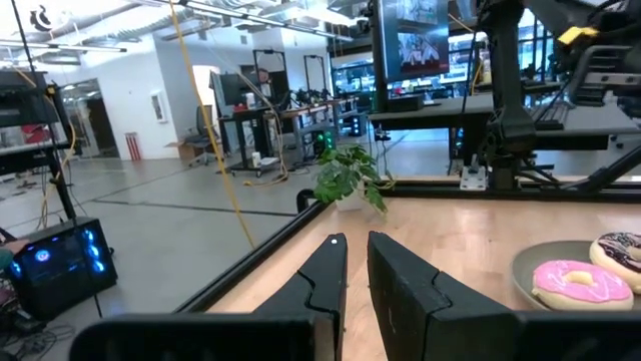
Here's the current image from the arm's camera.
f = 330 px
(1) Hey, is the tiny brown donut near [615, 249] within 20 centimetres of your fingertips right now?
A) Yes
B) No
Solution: B
